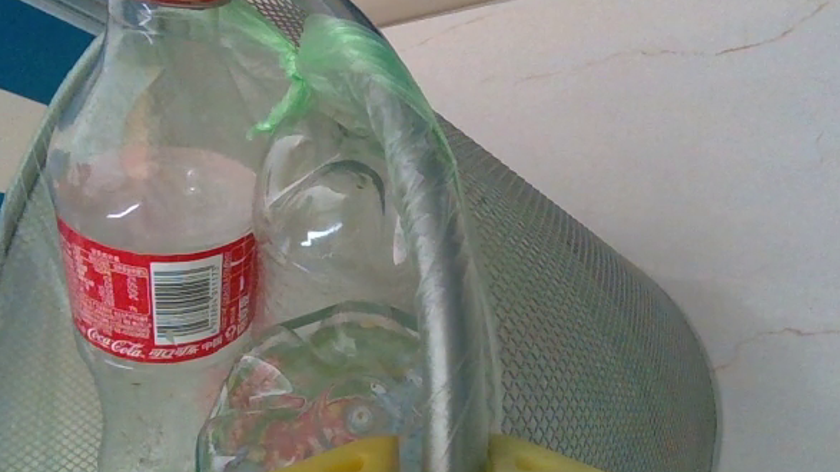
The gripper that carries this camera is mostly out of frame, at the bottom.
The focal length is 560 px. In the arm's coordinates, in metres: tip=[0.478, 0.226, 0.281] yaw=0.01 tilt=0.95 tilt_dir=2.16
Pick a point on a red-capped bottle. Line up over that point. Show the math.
Red-capped bottle: at (156, 248)
Going straight down, the gripper lands at: (608, 448)
Gap right in the image ~ -0.092 m
Gap up in the image ~ 0.052 m
Image right, in the arm's axes = (cos(yaw), sin(yaw)) = (cos(0.01), sin(0.01)) = (1.000, 0.010)
Image up, in the arm's axes = (-sin(yaw), cos(yaw)) = (-0.010, 1.000)
Move = gap right * image right + gap up * image up = -0.092 * (1.000, 0.010) + 0.052 * (-0.010, 1.000) = (-0.093, 0.051) m
Goal = tip + move = (0.478, 0.226) + (-0.093, 0.051) = (0.385, 0.277) m
Distance to move = sqrt((-0.093)**2 + 0.051**2) = 0.106 m
Lined up already (within 0.02 m)? 0.106 >= 0.02, so no
